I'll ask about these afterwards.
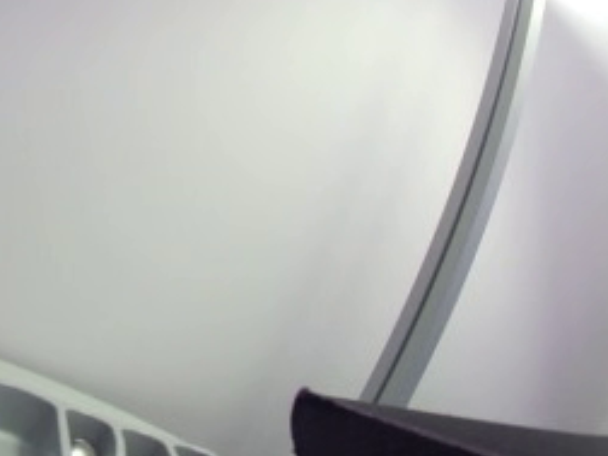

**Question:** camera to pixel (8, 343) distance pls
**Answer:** 705 mm

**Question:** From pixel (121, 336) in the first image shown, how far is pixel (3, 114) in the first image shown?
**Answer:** 380 mm

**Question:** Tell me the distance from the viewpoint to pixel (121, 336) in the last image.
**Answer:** 794 mm

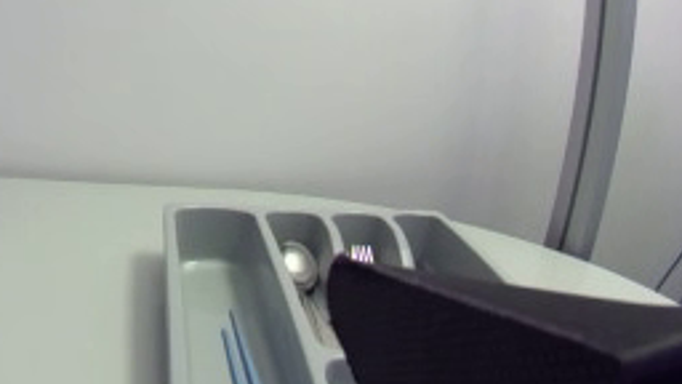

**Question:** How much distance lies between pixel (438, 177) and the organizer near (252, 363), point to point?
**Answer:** 576 mm

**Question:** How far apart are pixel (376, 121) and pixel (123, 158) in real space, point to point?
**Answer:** 363 mm

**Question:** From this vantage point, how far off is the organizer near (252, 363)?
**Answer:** 425 mm

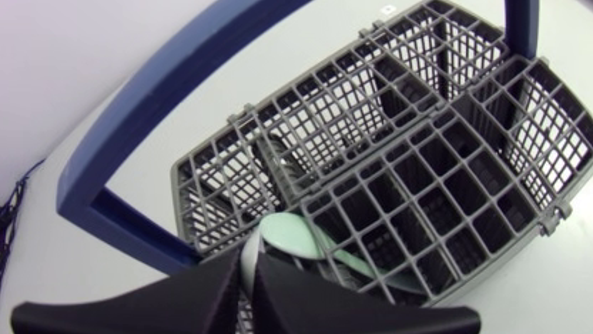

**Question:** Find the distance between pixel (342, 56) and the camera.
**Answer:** 186 mm

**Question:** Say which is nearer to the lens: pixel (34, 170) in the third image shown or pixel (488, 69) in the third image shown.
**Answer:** pixel (488, 69) in the third image shown

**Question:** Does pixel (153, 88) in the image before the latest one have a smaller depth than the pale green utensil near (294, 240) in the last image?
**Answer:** nope

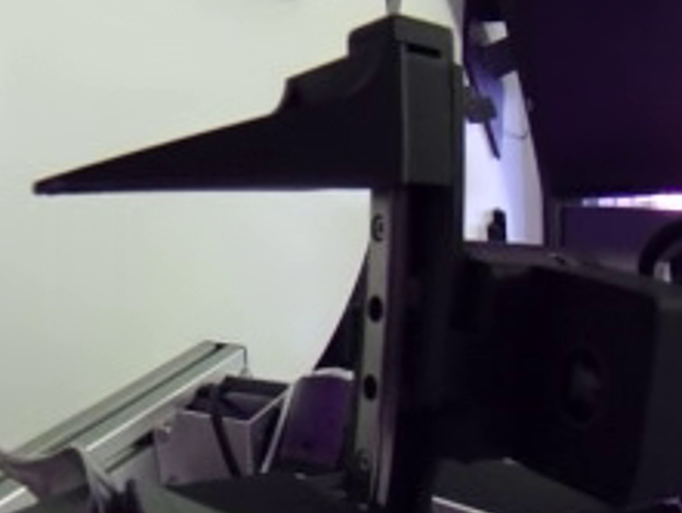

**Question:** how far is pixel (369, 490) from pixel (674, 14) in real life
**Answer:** 1267 mm

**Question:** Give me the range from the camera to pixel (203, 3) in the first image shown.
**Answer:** 802 mm

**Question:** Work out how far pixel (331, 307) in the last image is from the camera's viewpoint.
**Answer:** 756 mm

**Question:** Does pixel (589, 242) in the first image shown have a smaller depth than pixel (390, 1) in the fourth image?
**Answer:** nope

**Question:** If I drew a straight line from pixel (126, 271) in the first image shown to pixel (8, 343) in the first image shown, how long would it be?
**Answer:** 211 mm

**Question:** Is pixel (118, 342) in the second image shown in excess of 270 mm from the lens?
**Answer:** yep

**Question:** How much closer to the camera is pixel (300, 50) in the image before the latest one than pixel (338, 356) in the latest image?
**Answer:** 391 mm

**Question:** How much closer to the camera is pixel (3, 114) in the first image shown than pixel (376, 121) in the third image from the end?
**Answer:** 208 mm

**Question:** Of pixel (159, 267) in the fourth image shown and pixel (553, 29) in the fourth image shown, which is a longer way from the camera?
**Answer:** pixel (553, 29) in the fourth image shown

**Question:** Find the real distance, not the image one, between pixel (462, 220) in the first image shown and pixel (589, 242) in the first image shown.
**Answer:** 852 mm

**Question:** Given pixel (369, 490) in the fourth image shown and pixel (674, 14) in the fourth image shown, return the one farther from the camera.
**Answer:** pixel (674, 14) in the fourth image shown

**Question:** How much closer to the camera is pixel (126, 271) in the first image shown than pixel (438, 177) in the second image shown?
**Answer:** 153 mm

